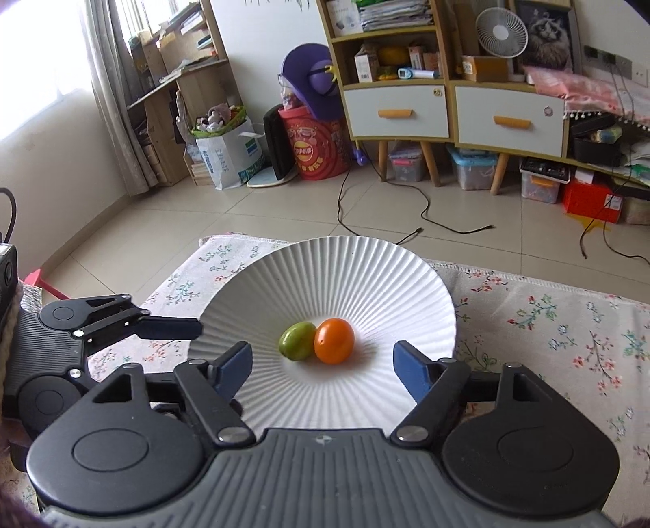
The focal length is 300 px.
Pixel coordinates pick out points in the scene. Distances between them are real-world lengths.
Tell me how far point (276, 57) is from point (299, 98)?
0.322 metres

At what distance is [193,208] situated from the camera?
145.3 centimetres

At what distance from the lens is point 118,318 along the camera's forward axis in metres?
0.180

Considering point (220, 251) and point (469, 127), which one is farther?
point (469, 127)

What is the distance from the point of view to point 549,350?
186 mm

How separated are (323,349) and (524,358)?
160 millimetres

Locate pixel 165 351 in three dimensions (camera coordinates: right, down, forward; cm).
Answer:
(-17.0, 8.2, 29.0)

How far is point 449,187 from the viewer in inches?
39.81

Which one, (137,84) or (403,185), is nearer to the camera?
(403,185)

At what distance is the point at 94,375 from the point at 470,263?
0.825m

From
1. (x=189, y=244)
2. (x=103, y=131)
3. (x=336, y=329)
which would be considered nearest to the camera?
(x=336, y=329)

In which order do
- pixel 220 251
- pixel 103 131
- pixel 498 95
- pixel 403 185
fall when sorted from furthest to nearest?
1. pixel 103 131
2. pixel 403 185
3. pixel 498 95
4. pixel 220 251

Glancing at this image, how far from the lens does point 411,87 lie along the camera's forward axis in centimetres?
79.0

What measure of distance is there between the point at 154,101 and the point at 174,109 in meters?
0.445

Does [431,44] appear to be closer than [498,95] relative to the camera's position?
No

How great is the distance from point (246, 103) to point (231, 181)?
0.474 m

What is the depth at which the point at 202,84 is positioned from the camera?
4.331 feet

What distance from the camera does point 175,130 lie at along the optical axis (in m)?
1.440

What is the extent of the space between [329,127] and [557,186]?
914mm

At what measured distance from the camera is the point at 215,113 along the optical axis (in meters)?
1.269

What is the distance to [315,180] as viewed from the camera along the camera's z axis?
128.8cm

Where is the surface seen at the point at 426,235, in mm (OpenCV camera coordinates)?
(307, -119, 849)

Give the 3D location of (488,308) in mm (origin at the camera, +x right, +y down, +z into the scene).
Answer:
(143, 28, 230)
